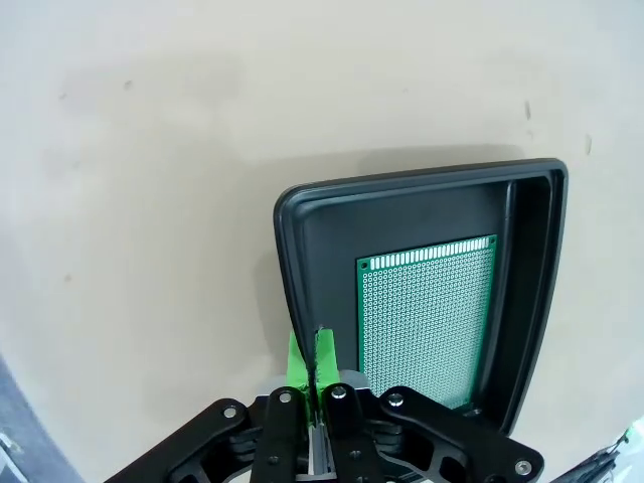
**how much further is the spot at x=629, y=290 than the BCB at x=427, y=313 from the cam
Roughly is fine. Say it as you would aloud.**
Fifty-nine millimetres.

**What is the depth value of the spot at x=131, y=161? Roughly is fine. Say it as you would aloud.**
One hundred thirty-five millimetres.

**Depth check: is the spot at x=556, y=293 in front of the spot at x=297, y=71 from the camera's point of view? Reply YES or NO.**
NO.

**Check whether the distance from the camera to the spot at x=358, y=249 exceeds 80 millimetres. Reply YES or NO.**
YES.

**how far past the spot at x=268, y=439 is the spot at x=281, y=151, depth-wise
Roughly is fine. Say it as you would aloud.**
Sixty-three millimetres.

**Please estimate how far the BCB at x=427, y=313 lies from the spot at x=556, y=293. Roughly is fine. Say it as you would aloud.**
One hundred ten millimetres.

